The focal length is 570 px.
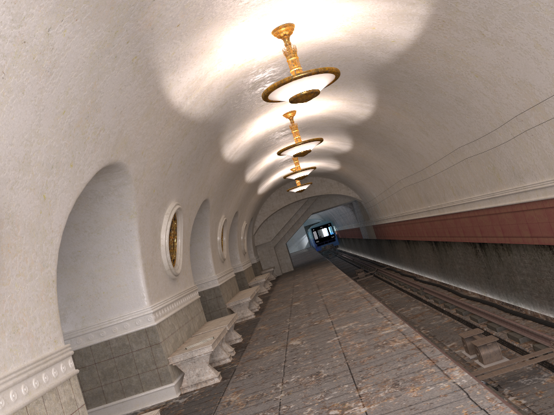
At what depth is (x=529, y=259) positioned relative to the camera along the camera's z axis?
9.47 m

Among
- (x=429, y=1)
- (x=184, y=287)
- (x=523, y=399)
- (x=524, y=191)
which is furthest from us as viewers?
(x=184, y=287)

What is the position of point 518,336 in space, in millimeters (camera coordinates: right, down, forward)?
(3665, 1966, 8610)

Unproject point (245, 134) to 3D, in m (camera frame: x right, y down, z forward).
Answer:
(-0.64, -1.47, 11.65)

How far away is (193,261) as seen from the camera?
44.7 feet

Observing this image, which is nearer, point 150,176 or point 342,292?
point 150,176

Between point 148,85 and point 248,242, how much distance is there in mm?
19797

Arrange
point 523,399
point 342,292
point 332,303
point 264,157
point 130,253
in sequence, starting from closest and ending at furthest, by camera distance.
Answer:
point 523,399 → point 130,253 → point 332,303 → point 342,292 → point 264,157

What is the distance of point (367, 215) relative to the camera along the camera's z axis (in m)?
27.6

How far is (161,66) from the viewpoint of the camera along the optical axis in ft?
19.4

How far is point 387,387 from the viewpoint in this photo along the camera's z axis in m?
5.08

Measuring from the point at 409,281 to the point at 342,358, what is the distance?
11.3m

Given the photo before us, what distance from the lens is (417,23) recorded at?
22.8ft

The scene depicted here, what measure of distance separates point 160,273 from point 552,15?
19.8 ft

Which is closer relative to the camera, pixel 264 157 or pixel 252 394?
pixel 252 394

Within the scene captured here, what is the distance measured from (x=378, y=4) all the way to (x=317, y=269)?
687 inches

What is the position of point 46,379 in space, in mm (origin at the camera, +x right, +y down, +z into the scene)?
(-1725, 1294, 4398)

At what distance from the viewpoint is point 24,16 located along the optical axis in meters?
3.57

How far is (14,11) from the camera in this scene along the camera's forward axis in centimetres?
346

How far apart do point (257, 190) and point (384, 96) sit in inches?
414

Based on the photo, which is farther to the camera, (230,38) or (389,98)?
(389,98)

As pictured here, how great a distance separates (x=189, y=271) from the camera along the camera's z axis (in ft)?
35.0

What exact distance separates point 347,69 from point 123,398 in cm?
592
